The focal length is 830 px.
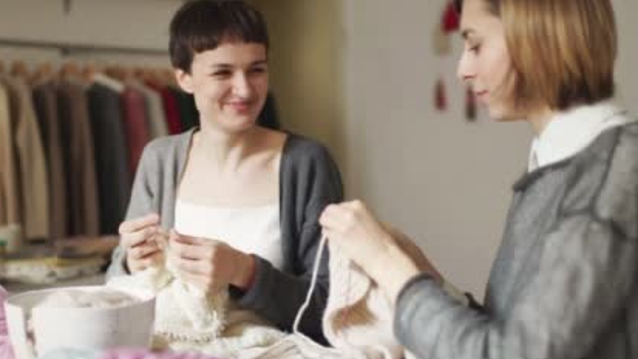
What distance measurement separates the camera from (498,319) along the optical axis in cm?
107

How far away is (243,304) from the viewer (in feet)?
4.32

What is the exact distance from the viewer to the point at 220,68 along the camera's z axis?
63.0 inches

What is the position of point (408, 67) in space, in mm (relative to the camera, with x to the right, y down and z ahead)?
(541, -676, 5095)

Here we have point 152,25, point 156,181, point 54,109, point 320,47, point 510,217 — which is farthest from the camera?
point 320,47

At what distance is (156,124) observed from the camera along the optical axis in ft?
12.9

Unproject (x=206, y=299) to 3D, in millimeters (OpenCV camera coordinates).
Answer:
(-167, 177, 1222)

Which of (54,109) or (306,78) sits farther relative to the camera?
(306,78)

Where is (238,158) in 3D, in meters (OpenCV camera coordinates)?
(-0.16, -0.04, 1.67)

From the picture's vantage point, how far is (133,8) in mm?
4210

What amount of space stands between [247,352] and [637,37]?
3521 millimetres

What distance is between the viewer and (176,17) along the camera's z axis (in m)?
1.67

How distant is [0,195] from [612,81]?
9.80 ft

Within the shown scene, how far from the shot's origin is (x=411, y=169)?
513 centimetres

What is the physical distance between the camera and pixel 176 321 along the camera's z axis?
1204mm

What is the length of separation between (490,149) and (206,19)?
136 inches

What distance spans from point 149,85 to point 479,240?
7.02 ft

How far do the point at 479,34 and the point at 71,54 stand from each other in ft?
10.5

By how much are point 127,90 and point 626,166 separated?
10.5 ft

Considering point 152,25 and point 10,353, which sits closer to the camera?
point 10,353

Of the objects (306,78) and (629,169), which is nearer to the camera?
(629,169)

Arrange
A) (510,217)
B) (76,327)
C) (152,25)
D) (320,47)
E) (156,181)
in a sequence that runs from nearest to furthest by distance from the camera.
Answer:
(76,327), (510,217), (156,181), (152,25), (320,47)

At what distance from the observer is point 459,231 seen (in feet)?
16.5
